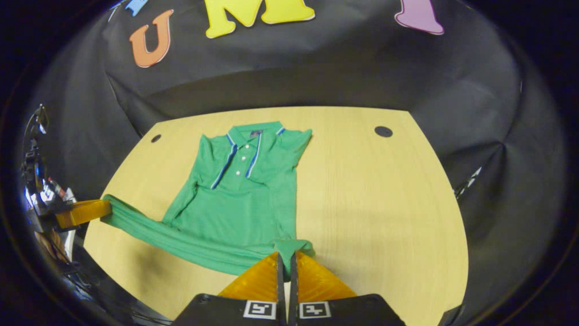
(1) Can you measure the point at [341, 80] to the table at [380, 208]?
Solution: 444 mm
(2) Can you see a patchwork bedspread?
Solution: no
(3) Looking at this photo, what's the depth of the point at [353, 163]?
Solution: 403 mm
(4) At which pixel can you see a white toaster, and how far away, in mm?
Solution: This photo doesn't show any white toaster.
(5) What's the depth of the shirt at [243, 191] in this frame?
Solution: 375 mm
